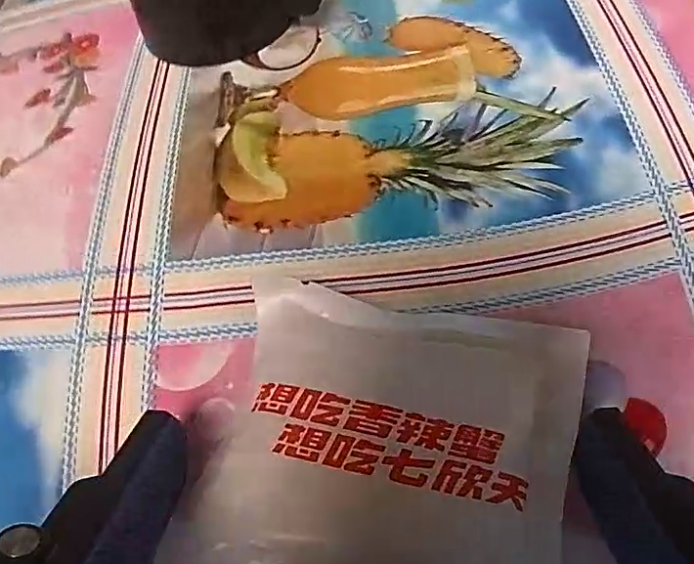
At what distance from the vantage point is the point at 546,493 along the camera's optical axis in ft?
0.348

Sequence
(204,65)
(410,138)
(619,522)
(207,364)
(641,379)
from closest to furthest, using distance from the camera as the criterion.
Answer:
1. (619,522)
2. (641,379)
3. (207,364)
4. (410,138)
5. (204,65)

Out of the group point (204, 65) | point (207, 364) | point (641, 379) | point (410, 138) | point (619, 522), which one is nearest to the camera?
point (619, 522)

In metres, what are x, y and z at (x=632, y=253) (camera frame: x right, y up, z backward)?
(0.065, 0.006, -0.127)

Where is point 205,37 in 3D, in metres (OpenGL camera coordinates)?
(-0.046, 0.078, -0.179)

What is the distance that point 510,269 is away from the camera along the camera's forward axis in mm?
135

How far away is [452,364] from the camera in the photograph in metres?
0.121

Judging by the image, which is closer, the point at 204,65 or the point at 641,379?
the point at 641,379

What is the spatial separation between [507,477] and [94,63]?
191 mm

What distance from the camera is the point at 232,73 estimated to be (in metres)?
0.186

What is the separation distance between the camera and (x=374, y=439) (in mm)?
114

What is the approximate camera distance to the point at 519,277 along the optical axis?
0.437ft

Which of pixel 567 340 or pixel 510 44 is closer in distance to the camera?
pixel 567 340

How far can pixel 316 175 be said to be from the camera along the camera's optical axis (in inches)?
6.31

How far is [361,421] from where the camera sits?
4.59 inches

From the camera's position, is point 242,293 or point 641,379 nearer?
point 641,379

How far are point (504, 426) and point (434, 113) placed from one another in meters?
0.090

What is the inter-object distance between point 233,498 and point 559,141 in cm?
11.5

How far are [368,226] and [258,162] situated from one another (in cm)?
3.9

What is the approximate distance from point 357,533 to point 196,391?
0.164 feet

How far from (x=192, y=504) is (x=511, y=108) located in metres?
0.127

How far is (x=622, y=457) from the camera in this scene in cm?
9.1

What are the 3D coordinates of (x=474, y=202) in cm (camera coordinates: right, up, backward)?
(3.1, 1.9, -14.6)
